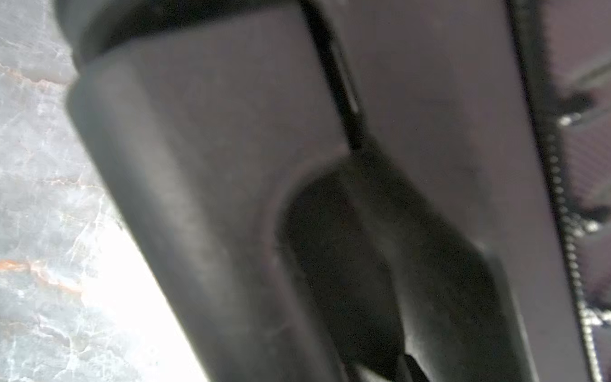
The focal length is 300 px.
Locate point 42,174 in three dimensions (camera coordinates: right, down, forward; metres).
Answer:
(-0.172, -0.009, 0.208)

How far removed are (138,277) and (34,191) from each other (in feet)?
0.273

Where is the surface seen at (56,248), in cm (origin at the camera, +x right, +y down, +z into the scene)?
(-17.0, 3.8, 21.6)

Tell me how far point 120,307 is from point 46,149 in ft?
0.370

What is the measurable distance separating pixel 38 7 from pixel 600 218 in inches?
11.12

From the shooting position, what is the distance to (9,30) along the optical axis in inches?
7.66

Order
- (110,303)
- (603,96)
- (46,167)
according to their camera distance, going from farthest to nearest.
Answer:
(110,303)
(46,167)
(603,96)

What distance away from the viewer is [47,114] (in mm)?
204

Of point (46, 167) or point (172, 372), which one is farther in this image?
point (172, 372)

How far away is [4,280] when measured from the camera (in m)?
0.213

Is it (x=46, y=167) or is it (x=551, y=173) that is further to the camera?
(x=46, y=167)

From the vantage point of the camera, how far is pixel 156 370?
24.3cm

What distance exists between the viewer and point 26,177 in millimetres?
207

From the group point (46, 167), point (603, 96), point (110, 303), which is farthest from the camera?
point (110, 303)

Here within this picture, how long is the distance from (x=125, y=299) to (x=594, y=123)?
0.272 metres

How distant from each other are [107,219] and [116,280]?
4.3cm

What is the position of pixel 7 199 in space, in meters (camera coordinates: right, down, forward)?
(-0.192, 0.005, 0.207)

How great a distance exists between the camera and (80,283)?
0.730 feet

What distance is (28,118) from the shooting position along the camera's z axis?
0.203 m

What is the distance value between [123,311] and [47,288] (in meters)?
0.050

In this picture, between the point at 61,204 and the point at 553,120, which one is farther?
the point at 61,204

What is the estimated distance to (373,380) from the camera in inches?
3.32

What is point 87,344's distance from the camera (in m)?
0.229
